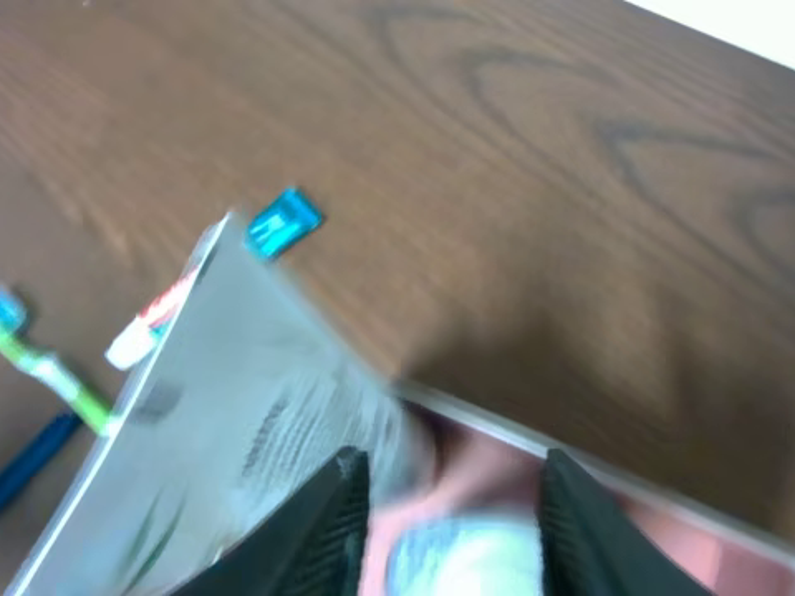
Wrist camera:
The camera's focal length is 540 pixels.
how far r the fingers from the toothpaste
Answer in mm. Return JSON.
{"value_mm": 285}
